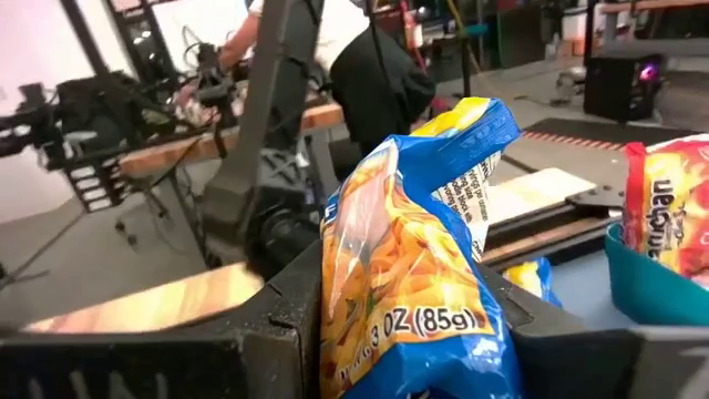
How far back from the lens is the surface at (545, 154), in meters?
=> 2.49
How far back from the lens is the yellow-and-blue noodle packet @ (412, 278), in meters?
=> 0.07
How far back from the lens is the surface at (537, 20), in meters?
=> 4.41
How far back from the lens is the surface at (553, 36), in meters?
=> 4.54
